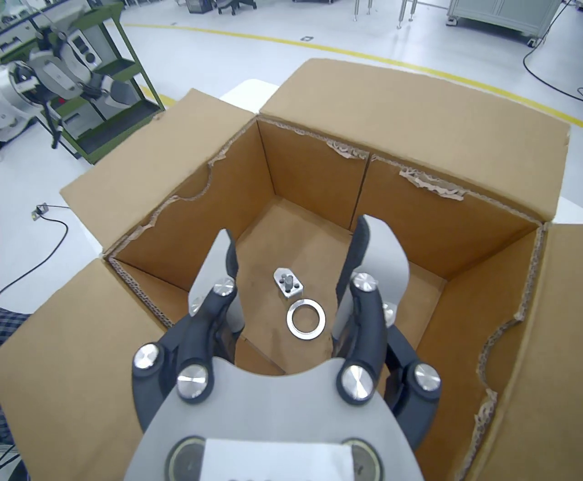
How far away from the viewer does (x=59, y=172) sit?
157.8cm

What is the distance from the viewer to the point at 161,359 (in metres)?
0.068

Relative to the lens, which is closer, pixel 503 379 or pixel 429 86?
pixel 503 379

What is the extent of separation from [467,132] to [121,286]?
0.334m

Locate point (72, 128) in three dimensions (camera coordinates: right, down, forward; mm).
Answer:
(-1375, -676, 1332)

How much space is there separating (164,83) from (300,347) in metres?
2.829

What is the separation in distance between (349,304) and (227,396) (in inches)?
1.97

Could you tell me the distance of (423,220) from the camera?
22.7 cm

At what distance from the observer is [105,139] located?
4.578 feet

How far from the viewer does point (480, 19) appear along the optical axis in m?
1.768

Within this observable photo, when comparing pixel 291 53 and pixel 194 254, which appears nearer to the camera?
pixel 194 254

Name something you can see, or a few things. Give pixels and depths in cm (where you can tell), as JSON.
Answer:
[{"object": "small block", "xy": [288, 282], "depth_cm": 30.5}, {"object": "flat ring", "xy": [290, 318]}]

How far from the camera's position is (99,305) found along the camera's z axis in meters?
0.165

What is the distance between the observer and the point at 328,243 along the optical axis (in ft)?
1.107

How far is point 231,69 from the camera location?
211.2cm

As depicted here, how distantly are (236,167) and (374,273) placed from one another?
0.765ft

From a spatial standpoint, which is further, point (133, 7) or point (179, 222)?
point (133, 7)

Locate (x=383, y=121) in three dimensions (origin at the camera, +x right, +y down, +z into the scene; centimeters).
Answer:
(10.2, -11.3, 21.6)
